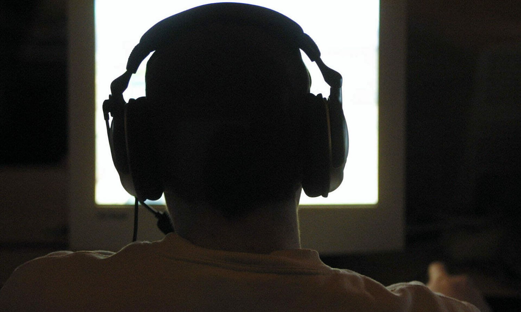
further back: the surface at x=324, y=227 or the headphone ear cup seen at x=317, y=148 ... The surface at x=324, y=227.
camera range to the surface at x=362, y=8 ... 939 millimetres.
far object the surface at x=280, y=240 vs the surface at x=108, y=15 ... The surface at x=108, y=15.
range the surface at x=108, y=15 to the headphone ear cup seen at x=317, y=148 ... 426 millimetres.
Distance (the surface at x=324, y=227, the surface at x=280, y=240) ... 308 millimetres.
